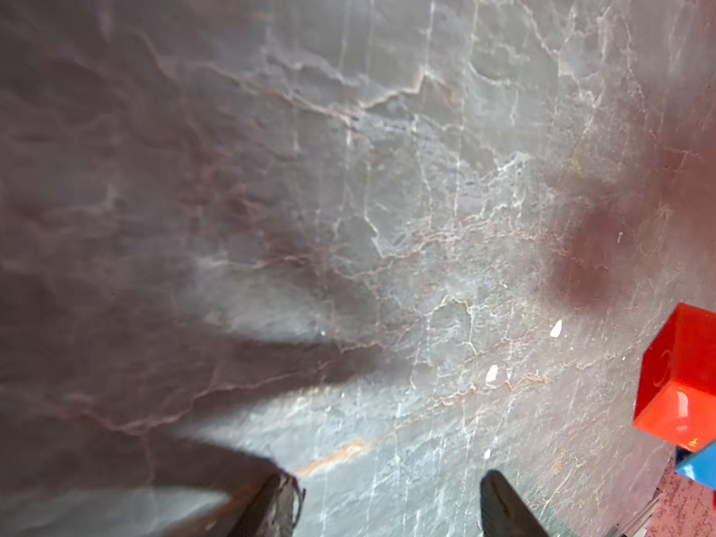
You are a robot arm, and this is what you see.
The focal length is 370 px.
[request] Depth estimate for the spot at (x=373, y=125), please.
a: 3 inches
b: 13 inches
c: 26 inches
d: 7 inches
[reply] a
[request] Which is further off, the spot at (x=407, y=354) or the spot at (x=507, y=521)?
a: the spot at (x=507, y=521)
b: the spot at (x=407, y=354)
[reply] b
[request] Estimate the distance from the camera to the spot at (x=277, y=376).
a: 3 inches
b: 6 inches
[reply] a
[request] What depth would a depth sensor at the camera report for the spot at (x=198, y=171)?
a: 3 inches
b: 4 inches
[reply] a
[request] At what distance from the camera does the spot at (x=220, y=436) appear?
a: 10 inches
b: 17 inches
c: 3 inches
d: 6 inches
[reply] c
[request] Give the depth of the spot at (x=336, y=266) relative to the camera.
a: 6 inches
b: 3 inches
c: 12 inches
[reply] b
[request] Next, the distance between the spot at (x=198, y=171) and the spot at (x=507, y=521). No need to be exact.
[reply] 3 inches
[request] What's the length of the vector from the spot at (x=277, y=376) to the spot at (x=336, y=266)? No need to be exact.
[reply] 1 inch
